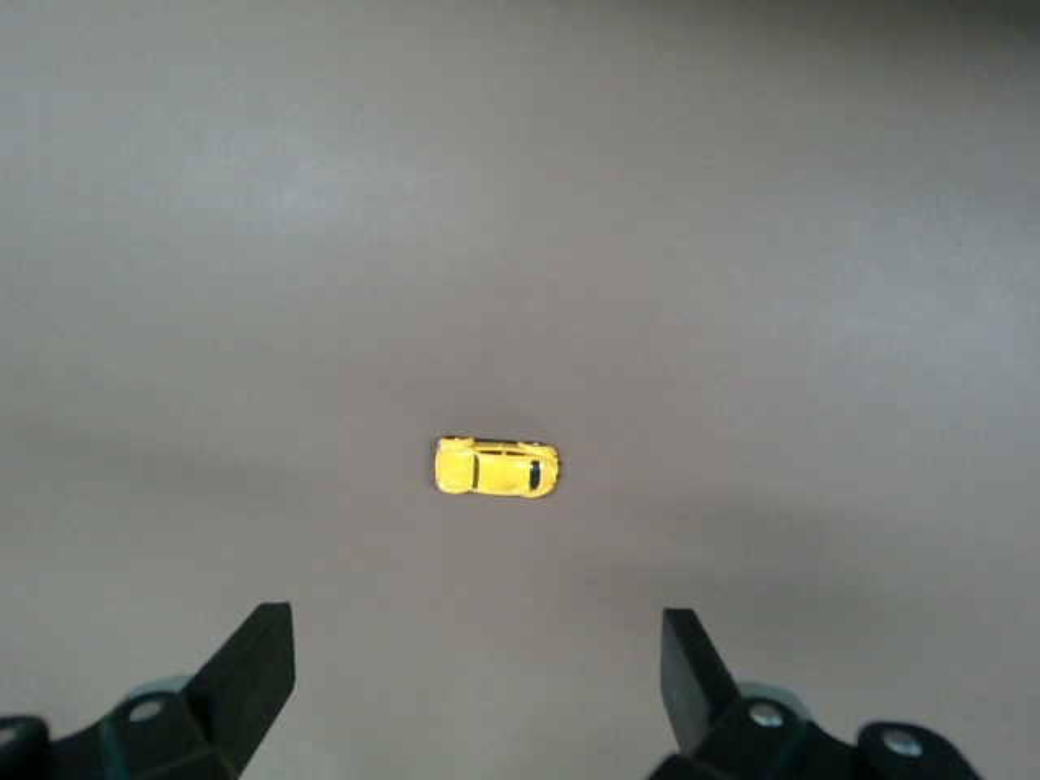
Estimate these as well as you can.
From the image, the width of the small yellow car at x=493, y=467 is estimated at 4.5 cm.
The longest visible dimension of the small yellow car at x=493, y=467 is 10.6 cm.
